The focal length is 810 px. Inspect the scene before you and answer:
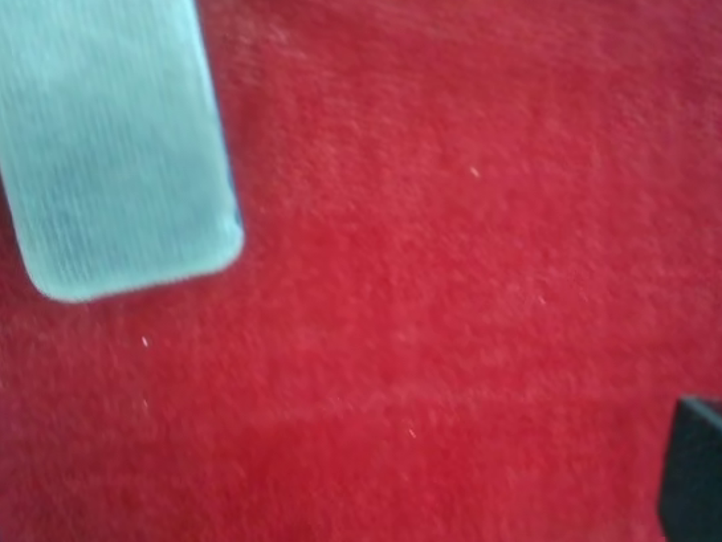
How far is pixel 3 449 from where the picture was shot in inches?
9.49

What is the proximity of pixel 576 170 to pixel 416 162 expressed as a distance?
2.18 inches

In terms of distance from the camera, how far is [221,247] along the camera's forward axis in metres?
0.228

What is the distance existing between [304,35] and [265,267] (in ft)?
0.233

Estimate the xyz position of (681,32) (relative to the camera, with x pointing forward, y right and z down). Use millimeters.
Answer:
(274, 105, -78)

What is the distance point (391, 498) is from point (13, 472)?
0.119 metres

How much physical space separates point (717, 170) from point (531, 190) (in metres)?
0.065

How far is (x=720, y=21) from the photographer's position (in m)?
0.274

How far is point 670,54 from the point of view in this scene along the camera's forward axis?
0.274 metres

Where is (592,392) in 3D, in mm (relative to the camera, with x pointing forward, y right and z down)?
(283, 81, 42)

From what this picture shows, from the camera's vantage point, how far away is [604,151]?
10.86 inches

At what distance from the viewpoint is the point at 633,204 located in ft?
0.915

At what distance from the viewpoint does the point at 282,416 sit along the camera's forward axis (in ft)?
0.854

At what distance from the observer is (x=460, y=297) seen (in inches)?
10.73

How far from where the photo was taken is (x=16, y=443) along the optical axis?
0.793 ft

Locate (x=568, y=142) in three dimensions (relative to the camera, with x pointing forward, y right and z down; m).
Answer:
(0.273, 0.069, -0.043)

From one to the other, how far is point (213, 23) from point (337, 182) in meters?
0.060

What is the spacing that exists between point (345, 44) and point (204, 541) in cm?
16.3
